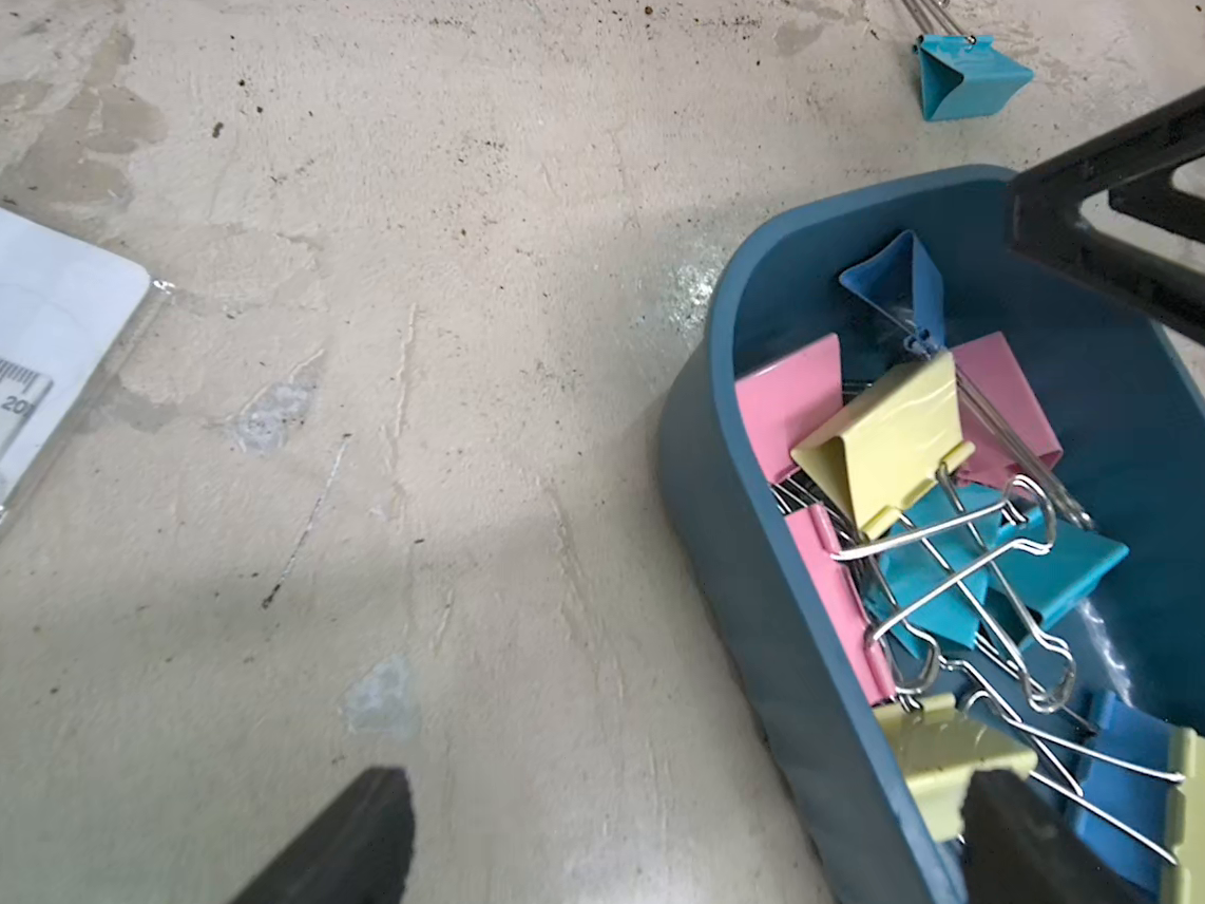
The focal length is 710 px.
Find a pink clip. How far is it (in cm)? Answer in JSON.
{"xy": [984, 359], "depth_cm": 23.9}
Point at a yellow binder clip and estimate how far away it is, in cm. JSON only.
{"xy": [872, 456], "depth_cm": 20.2}
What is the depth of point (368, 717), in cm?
15.6
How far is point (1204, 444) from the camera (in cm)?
20.9
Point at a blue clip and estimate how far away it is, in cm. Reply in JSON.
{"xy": [971, 78], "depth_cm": 30.4}
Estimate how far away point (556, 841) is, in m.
0.162
